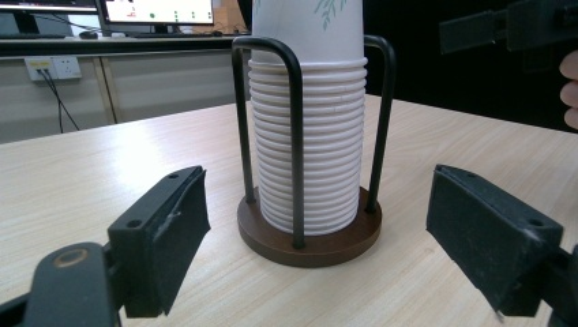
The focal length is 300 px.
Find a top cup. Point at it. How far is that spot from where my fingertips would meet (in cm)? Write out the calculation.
Where the fingertips would meet: pixel (314, 183), depth ≈ 11.4 cm
Top cup: pixel (318, 25), depth ≈ 14.6 cm
Ahead = object depth - fingertip depth = 14.6 - 11.4 = 3.2 cm
Right of the fingertips ≈ 0.5 cm
Down from the fingertips ≈ -7.6 cm
Straight-line distance = sqrt(ahead^2 + right^2 + down^2) = sqrt(3.2^2 + 0.5^2 + (-7.6)^2) = 8.3 cm
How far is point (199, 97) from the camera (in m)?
1.651
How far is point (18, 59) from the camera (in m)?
1.132
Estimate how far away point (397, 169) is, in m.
0.309
